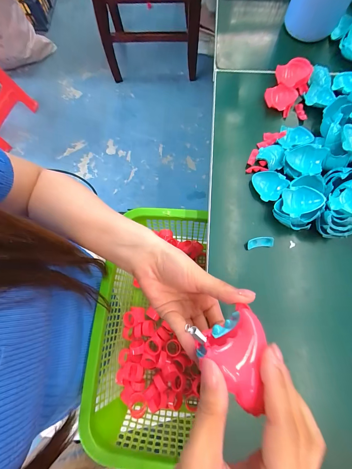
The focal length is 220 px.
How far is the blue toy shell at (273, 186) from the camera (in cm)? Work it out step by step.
Endpoints: (251, 182), (290, 182)
Actual size ≈ 5.2 cm
Size in pixels = 290 - 251 = 39 px
Distance = focal length · actual size / size in pixels = 220 · 5.2 / 39 = 29.3 cm
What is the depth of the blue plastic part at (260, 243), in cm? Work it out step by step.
Endpoints: (247, 244), (274, 241)
Actual size ≈ 3.5 cm
Size in pixels = √((274 - 247)² + (244 - 241)²) = 27 px
Distance = focal length · actual size / size in pixels = 220 · 3.5 / 27 = 28.5 cm
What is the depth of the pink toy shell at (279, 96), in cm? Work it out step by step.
Endpoints: (263, 96), (298, 96)
Actual size ≈ 5.1 cm
Size in pixels = 298 - 263 = 35 px
Distance = focal length · actual size / size in pixels = 220 · 5.1 / 35 = 32.1 cm
